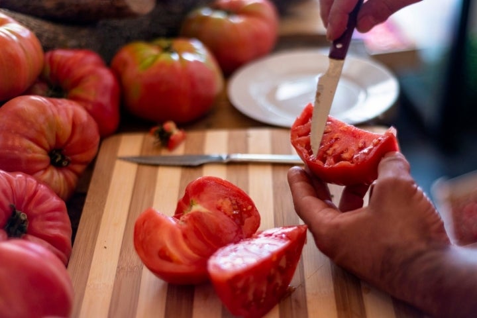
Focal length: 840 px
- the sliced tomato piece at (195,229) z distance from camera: 0.692 m
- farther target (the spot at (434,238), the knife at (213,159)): the knife at (213,159)
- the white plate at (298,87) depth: 1.033 m
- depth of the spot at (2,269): 0.607 m
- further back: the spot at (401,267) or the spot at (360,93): the spot at (360,93)
